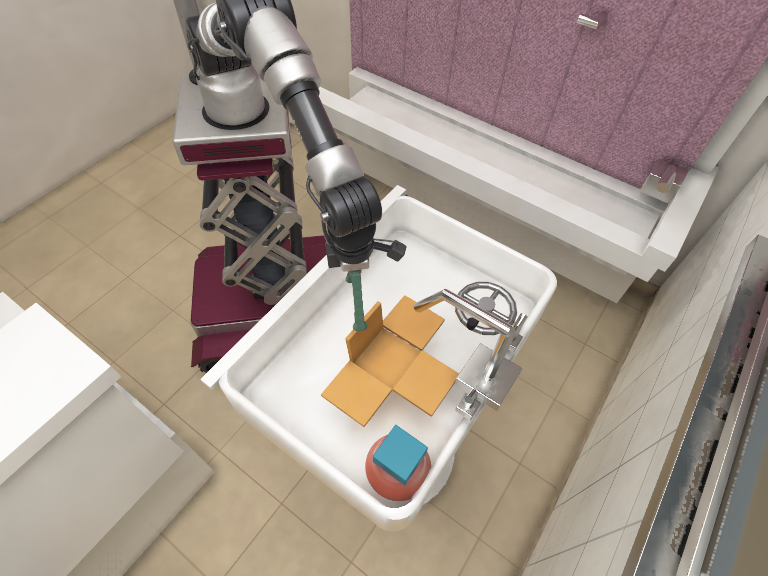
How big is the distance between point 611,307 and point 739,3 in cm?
121.9

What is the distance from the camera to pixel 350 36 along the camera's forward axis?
6.939 feet

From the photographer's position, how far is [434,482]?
3.027 ft

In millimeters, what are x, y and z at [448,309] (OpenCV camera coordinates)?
(164, 55, 1248)

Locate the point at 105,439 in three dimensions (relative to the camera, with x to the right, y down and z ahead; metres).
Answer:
(-0.594, 0.323, 1.046)

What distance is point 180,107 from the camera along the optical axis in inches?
49.28

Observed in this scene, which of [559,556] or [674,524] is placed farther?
[559,556]

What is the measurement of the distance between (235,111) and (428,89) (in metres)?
1.058

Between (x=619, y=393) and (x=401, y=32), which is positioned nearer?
(x=619, y=393)

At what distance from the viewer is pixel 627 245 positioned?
150.4 centimetres

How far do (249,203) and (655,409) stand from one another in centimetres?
120.2

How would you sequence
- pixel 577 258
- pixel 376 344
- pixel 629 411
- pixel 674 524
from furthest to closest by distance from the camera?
pixel 577 258, pixel 629 411, pixel 376 344, pixel 674 524

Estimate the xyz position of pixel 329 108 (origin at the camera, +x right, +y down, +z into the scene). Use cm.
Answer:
(-20.9, -68.7, 187.8)

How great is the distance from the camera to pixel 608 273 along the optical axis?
201.6 centimetres

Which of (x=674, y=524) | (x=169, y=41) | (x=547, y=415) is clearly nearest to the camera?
(x=674, y=524)

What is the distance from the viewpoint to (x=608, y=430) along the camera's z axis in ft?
4.922

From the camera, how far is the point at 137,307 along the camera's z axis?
210.7 cm

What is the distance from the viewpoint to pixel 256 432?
71.21 inches

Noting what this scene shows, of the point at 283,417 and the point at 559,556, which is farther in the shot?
the point at 559,556

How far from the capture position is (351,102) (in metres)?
1.890

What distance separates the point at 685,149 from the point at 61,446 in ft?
6.088

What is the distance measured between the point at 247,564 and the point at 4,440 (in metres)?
0.982

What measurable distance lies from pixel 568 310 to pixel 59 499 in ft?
6.187
